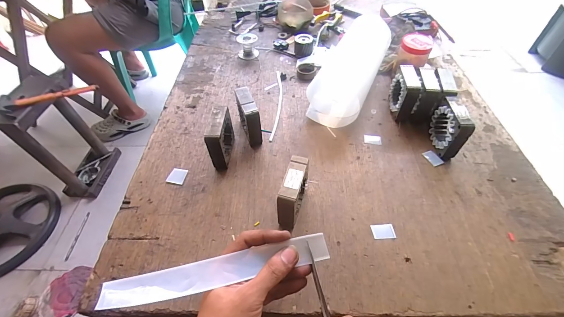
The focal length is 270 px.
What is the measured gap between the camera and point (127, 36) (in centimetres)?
115.2

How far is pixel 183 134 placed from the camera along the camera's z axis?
0.490 m

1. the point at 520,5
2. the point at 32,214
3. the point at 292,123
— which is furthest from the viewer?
the point at 520,5

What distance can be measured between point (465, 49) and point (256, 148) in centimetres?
258.4

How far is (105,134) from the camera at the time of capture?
1349 millimetres

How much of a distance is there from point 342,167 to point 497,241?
224 millimetres

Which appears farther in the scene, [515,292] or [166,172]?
[166,172]

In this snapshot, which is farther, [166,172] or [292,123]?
[292,123]

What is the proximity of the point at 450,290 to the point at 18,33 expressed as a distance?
150.2cm

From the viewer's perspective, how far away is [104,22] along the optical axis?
1.061 m

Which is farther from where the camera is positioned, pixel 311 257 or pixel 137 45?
pixel 137 45

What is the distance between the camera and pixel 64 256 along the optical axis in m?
1.024

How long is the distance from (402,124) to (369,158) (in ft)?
0.363

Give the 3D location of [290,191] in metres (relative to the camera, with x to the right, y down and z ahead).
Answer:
(0.010, 0.040, 0.324)

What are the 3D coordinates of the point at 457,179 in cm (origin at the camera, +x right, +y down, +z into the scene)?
(27.5, 3.3, 41.6)

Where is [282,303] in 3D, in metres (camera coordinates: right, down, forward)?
(0.000, 0.171, 0.313)

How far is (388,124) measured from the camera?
19.51 inches

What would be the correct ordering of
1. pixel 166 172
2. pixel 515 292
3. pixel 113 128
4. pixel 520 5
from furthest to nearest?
pixel 520 5 > pixel 113 128 > pixel 166 172 > pixel 515 292

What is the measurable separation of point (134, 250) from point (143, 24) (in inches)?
45.79

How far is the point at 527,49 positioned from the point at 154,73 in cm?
255.6

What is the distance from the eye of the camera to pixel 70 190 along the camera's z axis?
1.174 metres

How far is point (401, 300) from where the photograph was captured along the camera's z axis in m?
0.311

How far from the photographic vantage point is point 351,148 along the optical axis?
1.508 feet
